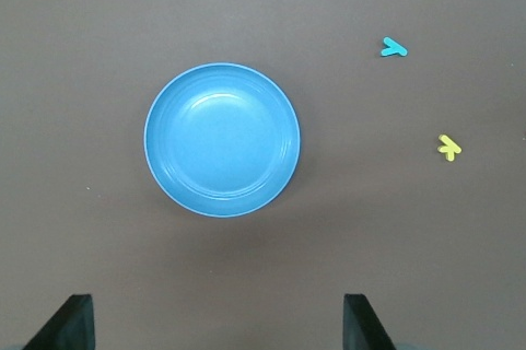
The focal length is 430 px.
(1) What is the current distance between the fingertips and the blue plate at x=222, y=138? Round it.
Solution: 39 cm
